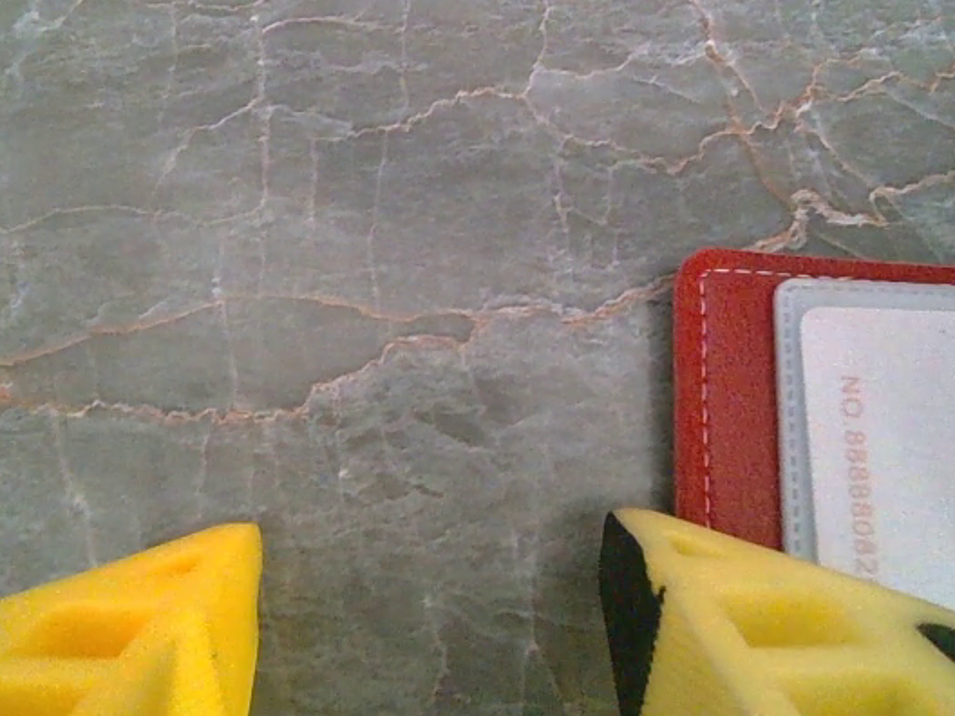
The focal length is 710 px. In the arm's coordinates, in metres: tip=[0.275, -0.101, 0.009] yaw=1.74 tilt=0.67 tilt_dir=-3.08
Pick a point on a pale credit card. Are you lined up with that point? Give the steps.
Pale credit card: pixel (896, 375)
Where the gripper would land if lowered vertically: (434, 546)
Gap right in the image ≈ 0.062 m
Gap up in the image ≈ 0.022 m
Image right, in the arm's axes = (cos(yaw), sin(yaw)) = (cos(1.74), sin(1.74)) = (-0.168, 0.986)
Image up, in the arm's axes = (-sin(yaw), cos(yaw)) = (-0.986, -0.168)
Move = gap right × image right + gap up × image up = 0.062 × (-0.168, 0.986) + 0.022 × (-0.986, -0.168) = (-0.032, 0.057) m
Goal = tip + move = (0.275, -0.101) + (-0.032, 0.057) = (0.243, -0.044) m
Length of the move = √((-0.032)² + 0.057²) = 0.065 m
Lined up (within 0.02 m)? 0.065 ≥ 0.02, so no
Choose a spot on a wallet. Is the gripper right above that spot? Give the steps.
Wallet: pixel (728, 467)
Where the gripper would land if lowered vertically: (434, 546)
Gap right in the image ≈ 0.039 m
Gap up in the image ≈ 0.010 m
Image right, in the arm's axes = (cos(yaw), sin(yaw)) = (cos(1.74), sin(1.74)) = (-0.168, 0.986)
Image up, in the arm's axes = (-sin(yaw), cos(yaw)) = (-0.986, -0.168)
Move = gap right × image right + gap up × image up = 0.039 × (-0.168, 0.986) + 0.010 × (-0.986, -0.168) = (-0.016, 0.037) m
Goal = tip + move = (0.275, -0.101) + (-0.016, 0.037) = (0.259, -0.064) m
Length of the move = √((-0.016)² + 0.037²) = 0.040 m
Lined up (within 0.02 m)? 0.040 ≥ 0.02, so no
